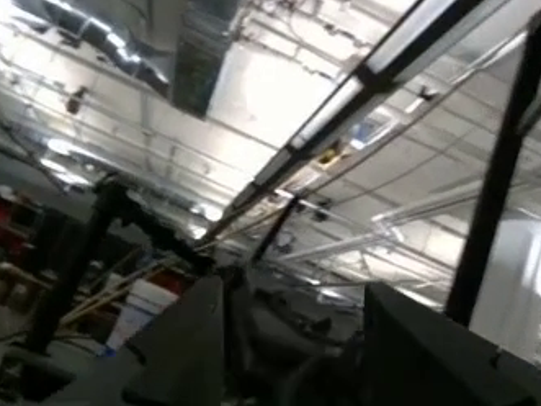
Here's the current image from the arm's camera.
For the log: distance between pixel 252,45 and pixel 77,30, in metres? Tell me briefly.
The straight-line distance between pixel 252,45 and pixel 77,30 is 1.14 meters.
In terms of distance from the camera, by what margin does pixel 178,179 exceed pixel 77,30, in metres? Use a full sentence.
The camera's distance to pixel 178,179 is greater than its distance to pixel 77,30 by 1.71 meters.
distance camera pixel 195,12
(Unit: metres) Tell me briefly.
Along the camera's viewing axis, pixel 195,12 is 2.73 meters out.
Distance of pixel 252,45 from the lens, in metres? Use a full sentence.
In this image, the depth of pixel 252,45 is roughly 3.15 meters.
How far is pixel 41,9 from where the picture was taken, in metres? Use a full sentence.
The distance between the camera and pixel 41,9 comes out to 3.20 meters.
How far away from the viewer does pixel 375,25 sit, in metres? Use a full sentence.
From the viewpoint of this photo, pixel 375,25 is 2.76 meters away.
